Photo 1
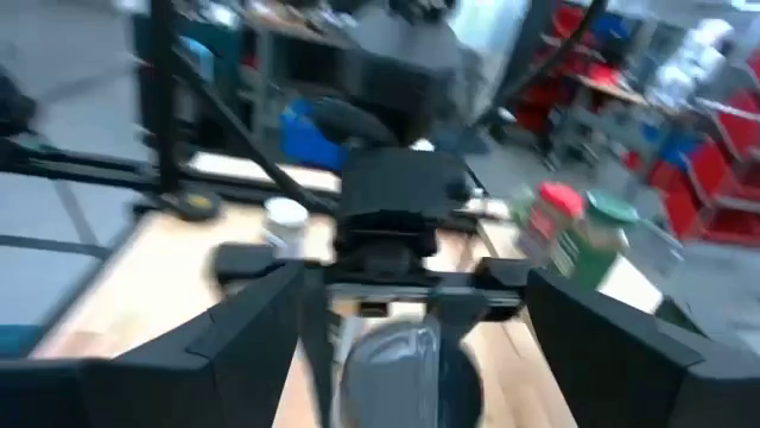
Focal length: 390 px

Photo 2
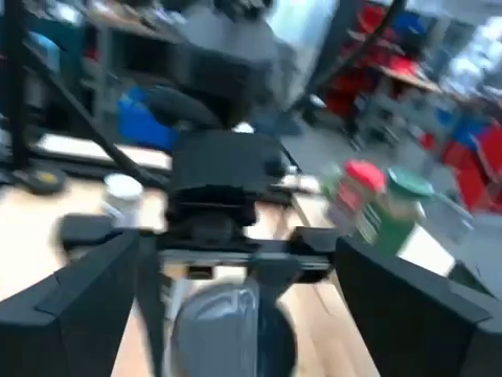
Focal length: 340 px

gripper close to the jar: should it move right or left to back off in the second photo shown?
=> left
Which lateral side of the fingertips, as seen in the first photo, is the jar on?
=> right
